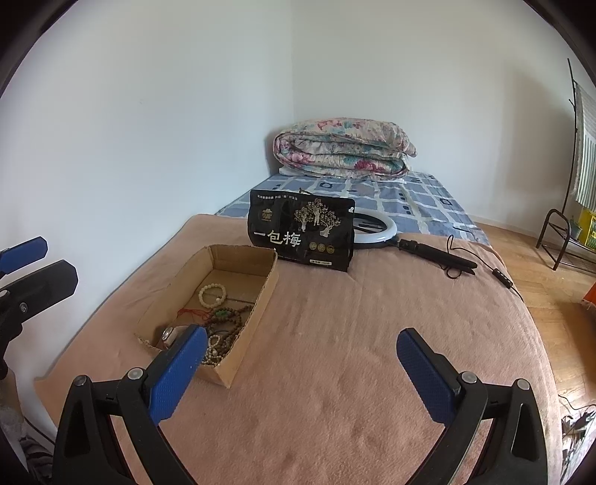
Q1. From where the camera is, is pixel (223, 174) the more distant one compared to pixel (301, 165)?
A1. no

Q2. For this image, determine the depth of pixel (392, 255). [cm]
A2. around 51.9 centimeters

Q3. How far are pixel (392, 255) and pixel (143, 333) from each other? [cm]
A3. around 53.9 centimeters

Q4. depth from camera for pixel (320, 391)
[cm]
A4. around 26.4 centimeters

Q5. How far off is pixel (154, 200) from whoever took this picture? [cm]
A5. around 54.0 centimeters

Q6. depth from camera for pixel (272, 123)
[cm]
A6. around 113.4 centimeters

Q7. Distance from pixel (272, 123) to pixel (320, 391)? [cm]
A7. around 129.6 centimeters

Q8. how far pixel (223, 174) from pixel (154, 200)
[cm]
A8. around 35.5 centimeters

